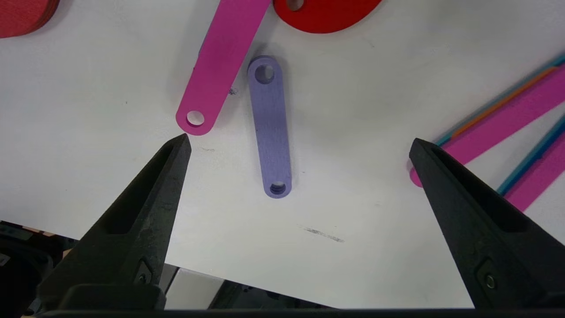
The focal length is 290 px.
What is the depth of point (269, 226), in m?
0.204
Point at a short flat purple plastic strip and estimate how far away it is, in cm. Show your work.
Location: (270, 128)
Edge pixels: (254, 128), (286, 125)
Apparent size = sqrt((286 - 254)**2 + (128 - 125)**2) = 32 px
Real size ~ 1.8 cm
Distance from the camera = focal length * real size / apparent size = 290 * 1.8 / 32 = 16.3 cm
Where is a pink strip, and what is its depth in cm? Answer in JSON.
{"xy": [221, 66], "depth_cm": 13.7}
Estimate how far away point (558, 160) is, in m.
0.180
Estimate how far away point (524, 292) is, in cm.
6.6
